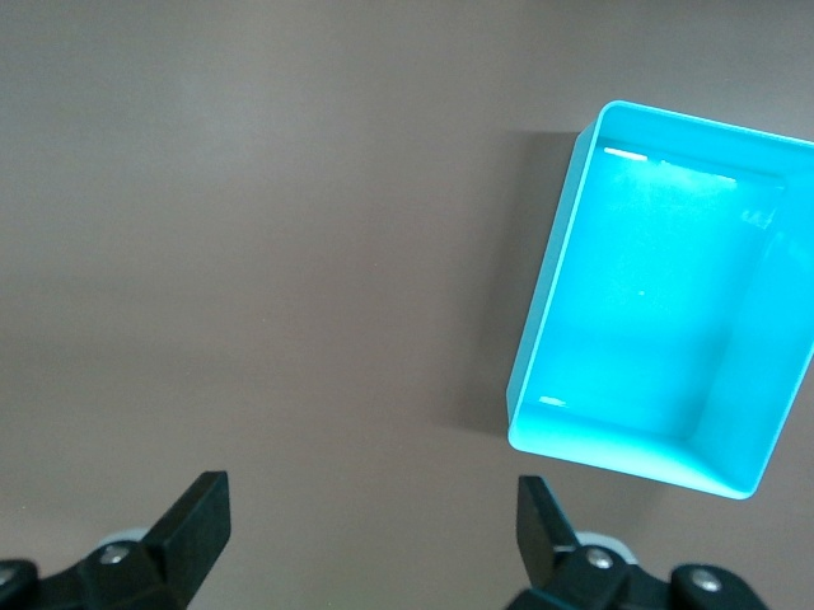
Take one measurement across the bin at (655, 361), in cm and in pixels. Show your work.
Physical size ≈ 32.4 cm
Edge pixels: (636, 476), (717, 122)
Apparent size = sqrt((717 - 636)^2 + (476 - 122)^2) = 363 px
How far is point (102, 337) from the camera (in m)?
0.577
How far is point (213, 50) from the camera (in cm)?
50.6
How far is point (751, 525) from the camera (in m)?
0.576
